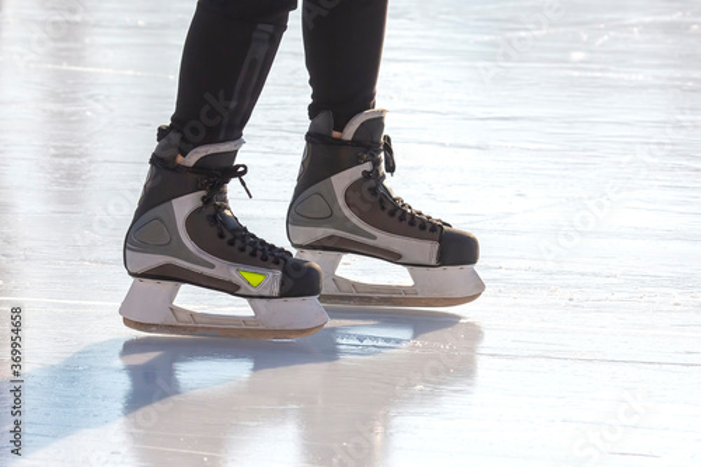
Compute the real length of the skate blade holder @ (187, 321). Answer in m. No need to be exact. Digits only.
0.27
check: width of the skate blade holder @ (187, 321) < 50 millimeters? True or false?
true
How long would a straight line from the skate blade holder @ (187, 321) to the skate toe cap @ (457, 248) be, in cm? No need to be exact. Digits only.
43
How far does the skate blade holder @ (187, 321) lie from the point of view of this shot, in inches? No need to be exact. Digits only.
104
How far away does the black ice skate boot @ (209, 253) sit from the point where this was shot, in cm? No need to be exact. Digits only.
265
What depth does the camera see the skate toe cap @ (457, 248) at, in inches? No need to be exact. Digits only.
112
